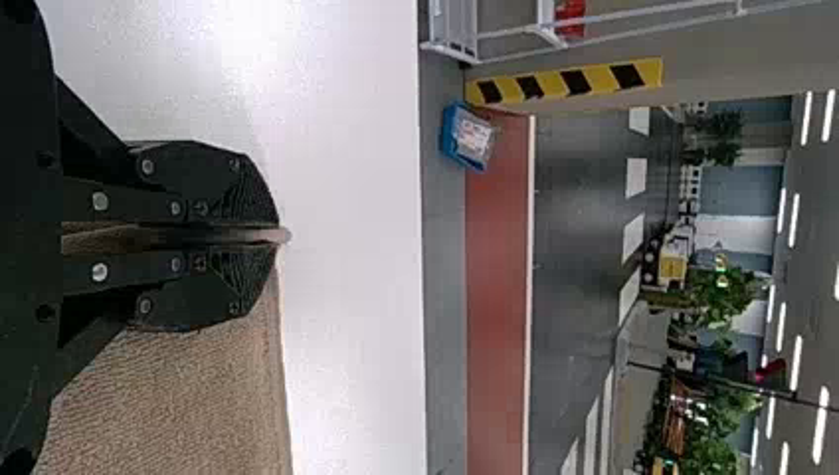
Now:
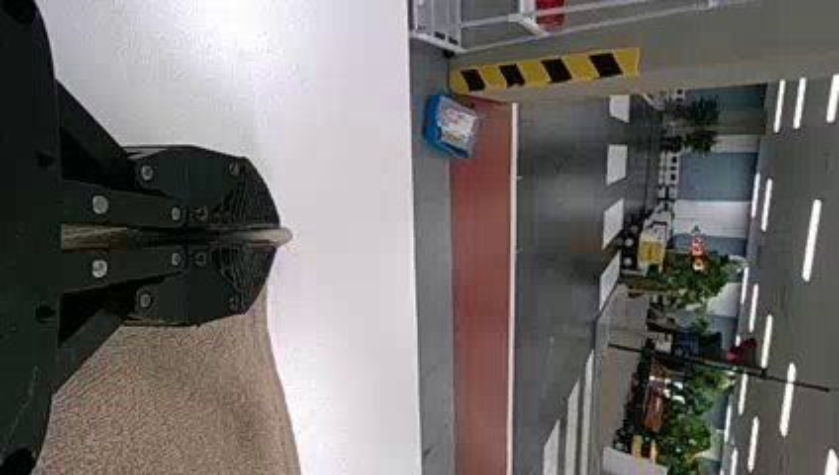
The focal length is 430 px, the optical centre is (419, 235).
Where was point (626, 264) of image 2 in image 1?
[646, 279]
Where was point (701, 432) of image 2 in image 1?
[725, 456]
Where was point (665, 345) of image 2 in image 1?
[687, 363]
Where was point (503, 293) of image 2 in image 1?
[519, 309]
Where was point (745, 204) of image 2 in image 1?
[770, 220]
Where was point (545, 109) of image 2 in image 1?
[563, 122]
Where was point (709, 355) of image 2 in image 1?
[734, 375]
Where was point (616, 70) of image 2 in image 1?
[638, 81]
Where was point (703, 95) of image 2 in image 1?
[725, 108]
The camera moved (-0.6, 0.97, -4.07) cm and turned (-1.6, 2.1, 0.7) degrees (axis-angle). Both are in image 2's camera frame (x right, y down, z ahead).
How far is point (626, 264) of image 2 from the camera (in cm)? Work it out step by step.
In image 1: (646, 279)
Lens distortion: small
With the camera's turn undone = (646, 279) rotated by (1.6, -2.1, -0.7) degrees = (626, 264)
Disparity in x = 626 - 626 = 0 px, too small to triangulate
Depth by eye ≈ 810.8 cm
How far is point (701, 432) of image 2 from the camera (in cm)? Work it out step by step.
In image 1: (725, 456)
Lens distortion: small
With the camera's turn undone = (725, 456) rotated by (1.6, -2.1, -0.7) degrees = (700, 432)
Disparity in x = 700 - 701 = -1 px, too small to triangulate
Depth by eye ≈ 931.9 cm
